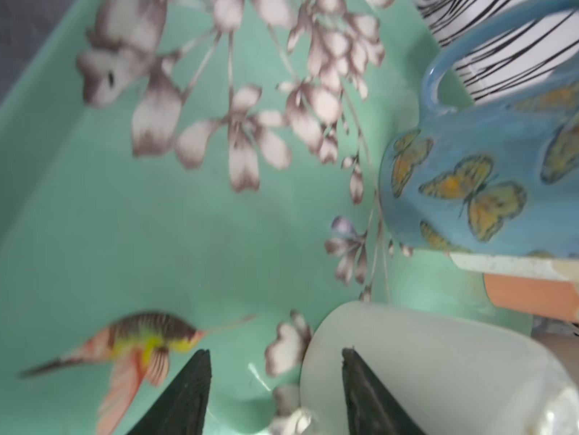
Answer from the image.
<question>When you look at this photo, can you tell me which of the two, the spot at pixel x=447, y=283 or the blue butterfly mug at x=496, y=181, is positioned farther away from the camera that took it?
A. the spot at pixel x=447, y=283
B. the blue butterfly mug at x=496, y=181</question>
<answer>A. the spot at pixel x=447, y=283</answer>
